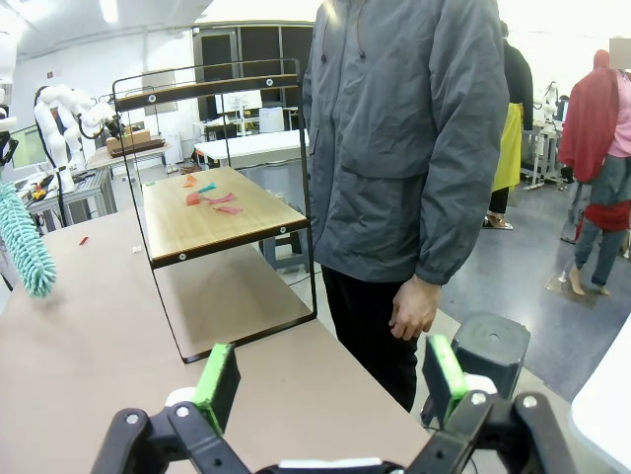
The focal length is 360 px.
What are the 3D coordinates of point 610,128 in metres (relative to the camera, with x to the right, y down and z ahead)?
(1.570, -0.622, 1.338)

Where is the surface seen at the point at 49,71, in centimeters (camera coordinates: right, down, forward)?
(-451.2, -295.9, 427.9)

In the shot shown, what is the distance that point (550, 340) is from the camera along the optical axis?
1.505 m

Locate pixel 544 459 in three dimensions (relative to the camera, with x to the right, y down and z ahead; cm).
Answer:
(5.7, 5.3, 6.3)

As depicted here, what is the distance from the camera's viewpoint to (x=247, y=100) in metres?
5.541

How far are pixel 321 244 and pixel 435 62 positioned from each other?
1.375 feet

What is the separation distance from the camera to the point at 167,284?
635 mm

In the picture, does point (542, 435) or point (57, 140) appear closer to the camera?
point (542, 435)

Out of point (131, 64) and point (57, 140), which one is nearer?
point (57, 140)

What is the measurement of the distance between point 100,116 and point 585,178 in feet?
10.104

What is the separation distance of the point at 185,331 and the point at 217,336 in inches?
2.17

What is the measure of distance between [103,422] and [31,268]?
387mm

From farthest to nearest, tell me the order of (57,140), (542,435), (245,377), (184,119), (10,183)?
(184,119) > (57,140) > (10,183) > (245,377) > (542,435)

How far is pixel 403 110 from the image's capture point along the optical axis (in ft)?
1.660

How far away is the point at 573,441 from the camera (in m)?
0.969

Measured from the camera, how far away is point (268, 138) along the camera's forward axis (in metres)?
2.328

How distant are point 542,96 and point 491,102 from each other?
4.595 metres

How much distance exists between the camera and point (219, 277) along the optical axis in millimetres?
654

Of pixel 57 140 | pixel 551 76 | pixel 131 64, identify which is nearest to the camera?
pixel 57 140

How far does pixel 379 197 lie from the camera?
58.7cm

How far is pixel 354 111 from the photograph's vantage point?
568 millimetres

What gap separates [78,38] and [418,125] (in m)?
6.420

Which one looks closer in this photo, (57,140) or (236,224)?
(236,224)
